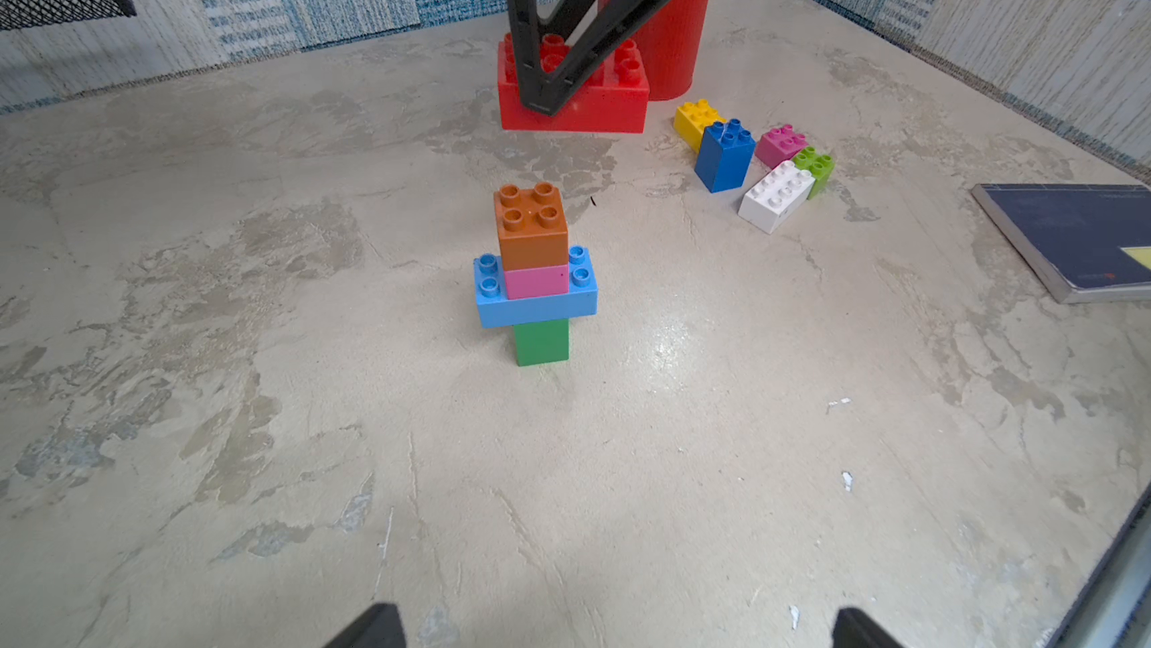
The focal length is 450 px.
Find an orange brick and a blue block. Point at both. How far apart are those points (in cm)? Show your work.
Orange brick: pixel (529, 211), depth ≈ 20.0 cm
Blue block: pixel (725, 155), depth ≈ 35.8 cm
Offset in the image plane ≈ 15.5 cm
Depth offset = 35.8 − 20.0 = 15.8 cm
Straight-line distance = √(offset in the image plane² + depth offset²) = √(15.5² + 15.8²) = 22.1 cm
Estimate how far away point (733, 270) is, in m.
0.335
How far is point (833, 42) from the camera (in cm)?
56.4
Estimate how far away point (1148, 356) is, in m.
0.323
